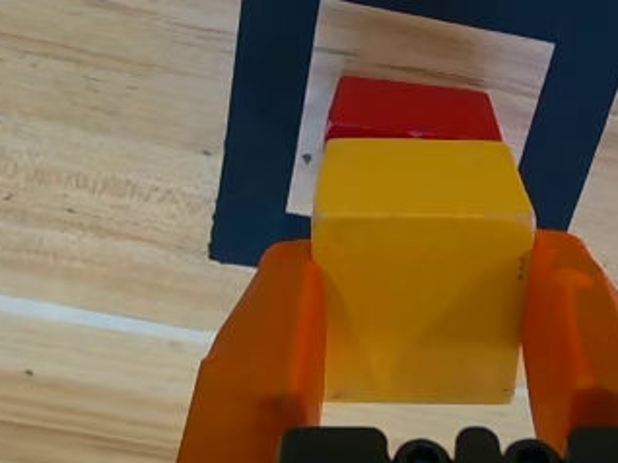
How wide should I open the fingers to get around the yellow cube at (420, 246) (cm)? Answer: 4 cm
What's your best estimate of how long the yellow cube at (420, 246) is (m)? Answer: 0.05 m
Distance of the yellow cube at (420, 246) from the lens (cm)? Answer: 13 cm
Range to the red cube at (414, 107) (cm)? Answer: 19 cm
